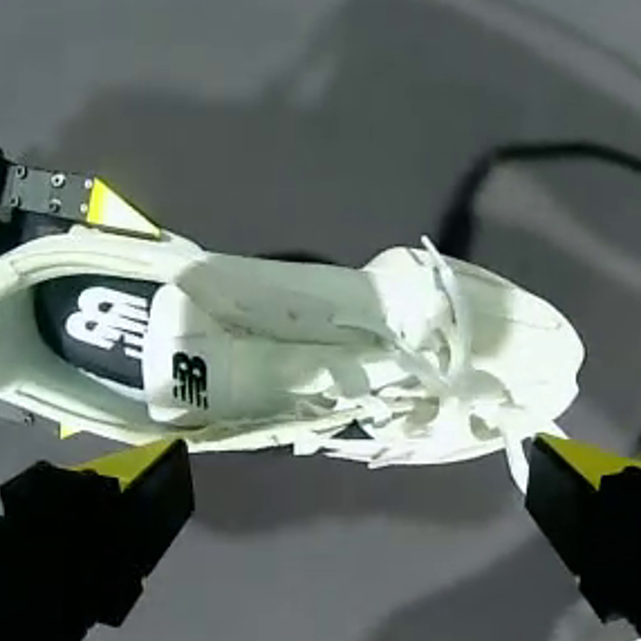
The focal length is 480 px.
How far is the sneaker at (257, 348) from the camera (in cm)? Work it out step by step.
Physical size ≈ 7.0 cm
Edges: (252, 450), (262, 257)
Size in pixels = √((262 − 252)² + (450 − 257)²) = 193 px
Distance from the camera = focal length × physical size / size in pixels = 480 × 7.0 / 193 = 17.4 cm
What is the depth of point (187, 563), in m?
0.245
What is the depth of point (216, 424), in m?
0.160
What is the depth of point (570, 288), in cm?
27.9
